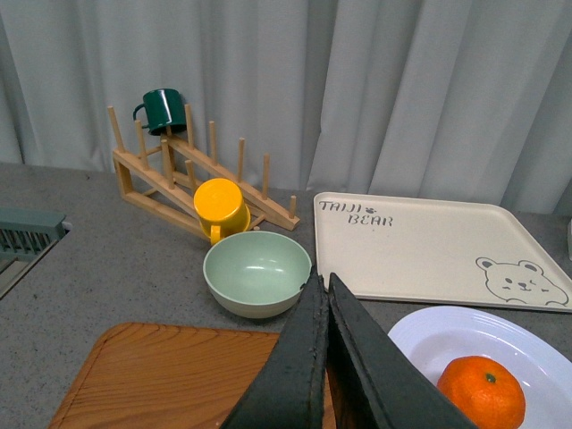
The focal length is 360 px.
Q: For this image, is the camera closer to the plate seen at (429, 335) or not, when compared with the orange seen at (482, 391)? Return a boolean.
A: false
